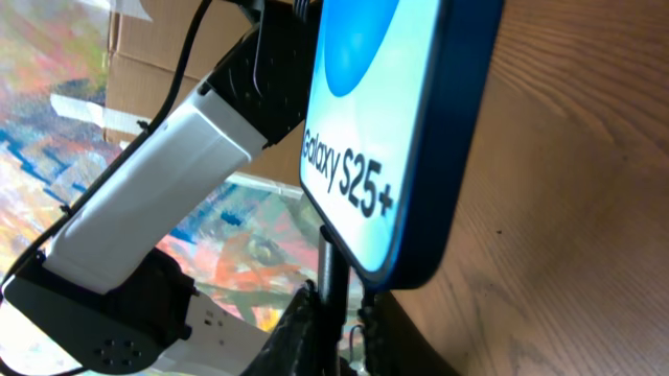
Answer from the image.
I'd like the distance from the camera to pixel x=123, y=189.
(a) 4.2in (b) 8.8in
(b)

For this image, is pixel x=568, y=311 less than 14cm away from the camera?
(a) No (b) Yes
(a)

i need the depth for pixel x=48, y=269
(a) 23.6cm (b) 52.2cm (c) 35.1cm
(a)

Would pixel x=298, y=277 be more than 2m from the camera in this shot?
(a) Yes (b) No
(b)

